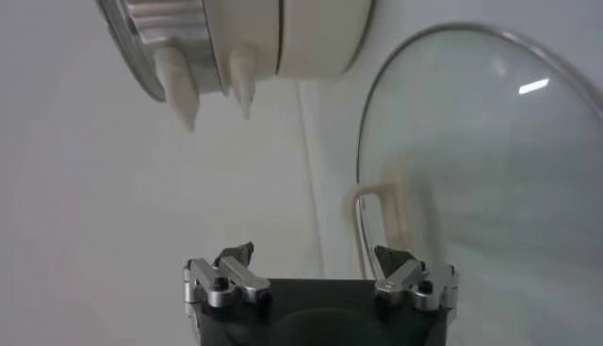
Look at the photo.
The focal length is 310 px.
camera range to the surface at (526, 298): 17.9 centimetres
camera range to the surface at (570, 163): 14.3 centimetres
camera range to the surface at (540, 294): 16.9 centimetres
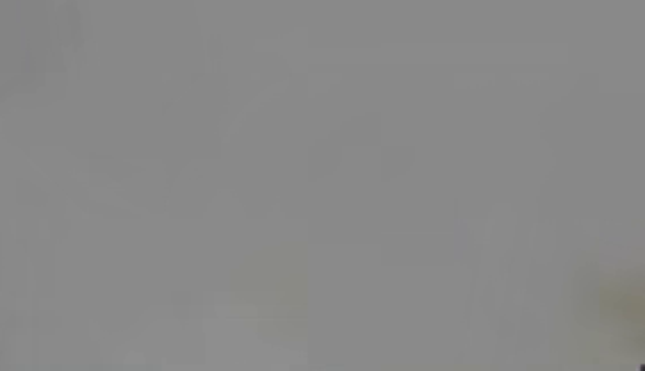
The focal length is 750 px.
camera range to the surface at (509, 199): 58.8 centimetres
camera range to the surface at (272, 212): 64.1 centimetres
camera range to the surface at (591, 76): 57.4 centimetres
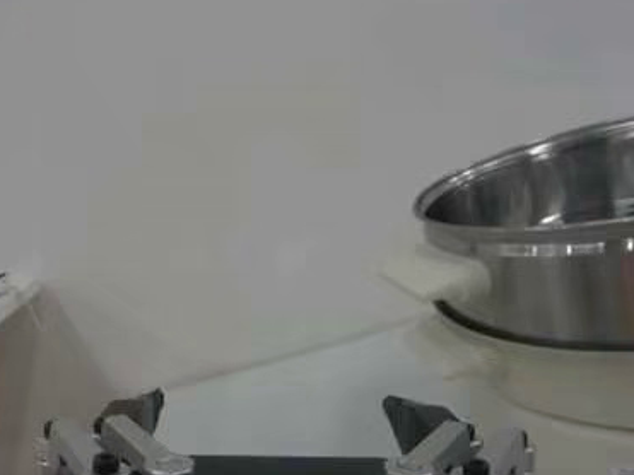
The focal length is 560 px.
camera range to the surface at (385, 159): 72.3 centimetres
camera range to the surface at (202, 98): 69.4 centimetres
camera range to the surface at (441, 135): 72.0 centimetres
